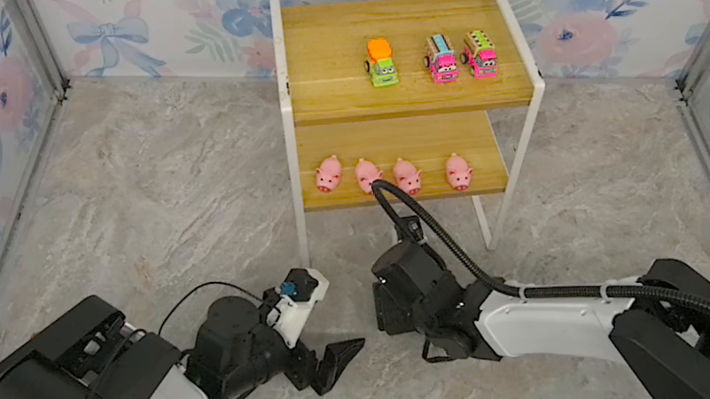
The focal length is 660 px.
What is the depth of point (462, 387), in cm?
88.0
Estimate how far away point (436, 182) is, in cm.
88.1
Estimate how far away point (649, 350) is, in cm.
48.7
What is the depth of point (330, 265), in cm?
99.5
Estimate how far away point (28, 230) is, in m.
1.039
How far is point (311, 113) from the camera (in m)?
0.738
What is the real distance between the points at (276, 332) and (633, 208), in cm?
61.0
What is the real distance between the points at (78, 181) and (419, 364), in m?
0.623
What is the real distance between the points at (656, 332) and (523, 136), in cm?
33.5
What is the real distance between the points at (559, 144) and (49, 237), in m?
0.849
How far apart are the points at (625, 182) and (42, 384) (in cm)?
92.7
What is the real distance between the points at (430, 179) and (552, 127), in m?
0.385
